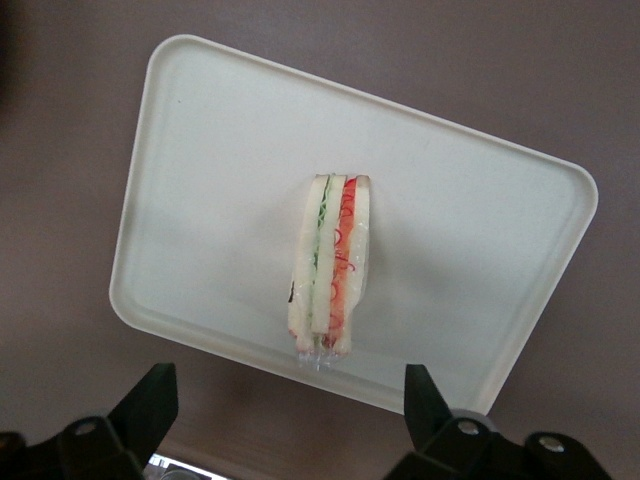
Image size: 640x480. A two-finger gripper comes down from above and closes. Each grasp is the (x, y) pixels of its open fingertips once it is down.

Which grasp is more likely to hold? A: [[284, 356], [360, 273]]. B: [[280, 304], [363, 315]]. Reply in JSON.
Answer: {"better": "B", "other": "slips"}

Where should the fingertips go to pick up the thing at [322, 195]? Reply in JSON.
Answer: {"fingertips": [[262, 296], [385, 313]]}

